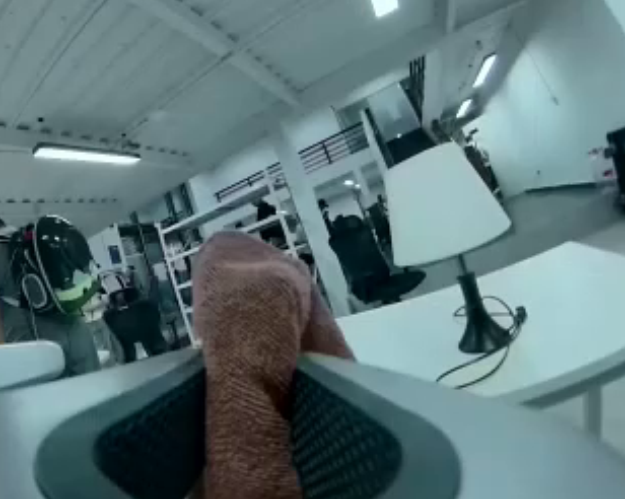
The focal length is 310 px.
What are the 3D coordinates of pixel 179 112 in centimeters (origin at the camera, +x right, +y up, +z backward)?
(-147.9, 154.8, -303.0)

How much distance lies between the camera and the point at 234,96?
125.80 inches

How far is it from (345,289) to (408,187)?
328.4 centimetres

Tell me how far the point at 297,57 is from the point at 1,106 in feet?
9.676

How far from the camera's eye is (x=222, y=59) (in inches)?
86.07

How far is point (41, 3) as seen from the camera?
1.038 meters

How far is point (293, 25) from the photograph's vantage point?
7.682 feet

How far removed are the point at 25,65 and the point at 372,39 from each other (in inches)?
134.38

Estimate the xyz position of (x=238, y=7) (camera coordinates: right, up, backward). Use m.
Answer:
(-0.504, 1.865, -1.880)

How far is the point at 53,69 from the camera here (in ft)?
5.193

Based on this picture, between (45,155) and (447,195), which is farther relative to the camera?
(45,155)

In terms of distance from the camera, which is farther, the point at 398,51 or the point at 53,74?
the point at 398,51

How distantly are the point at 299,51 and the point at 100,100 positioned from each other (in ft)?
6.815

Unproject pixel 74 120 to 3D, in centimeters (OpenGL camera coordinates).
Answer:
(-234.5, 124.6, -229.6)

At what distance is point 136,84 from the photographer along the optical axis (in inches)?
89.18

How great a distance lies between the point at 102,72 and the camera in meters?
1.895

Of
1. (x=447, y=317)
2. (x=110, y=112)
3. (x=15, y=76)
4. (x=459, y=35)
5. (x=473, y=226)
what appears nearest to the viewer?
(x=473, y=226)

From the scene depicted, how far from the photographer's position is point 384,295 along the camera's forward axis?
2.640 m

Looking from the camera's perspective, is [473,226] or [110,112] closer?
[473,226]

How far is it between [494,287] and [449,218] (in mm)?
471

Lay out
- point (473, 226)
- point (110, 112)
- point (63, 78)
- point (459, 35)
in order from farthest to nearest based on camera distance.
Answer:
point (459, 35)
point (110, 112)
point (63, 78)
point (473, 226)

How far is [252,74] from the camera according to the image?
2.601 metres

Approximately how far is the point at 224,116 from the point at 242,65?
1245 millimetres
